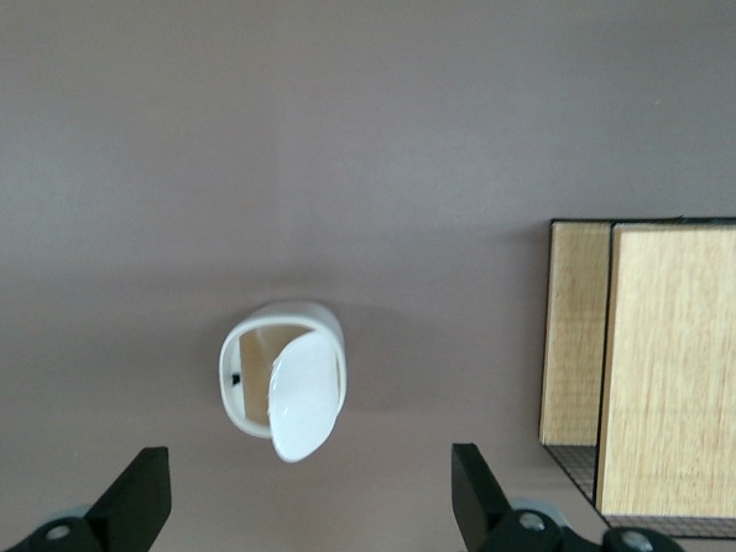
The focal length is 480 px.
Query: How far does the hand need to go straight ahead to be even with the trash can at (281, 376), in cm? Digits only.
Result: 32.8
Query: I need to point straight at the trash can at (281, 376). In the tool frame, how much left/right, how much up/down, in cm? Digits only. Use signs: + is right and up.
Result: [-5.8, -9.1]
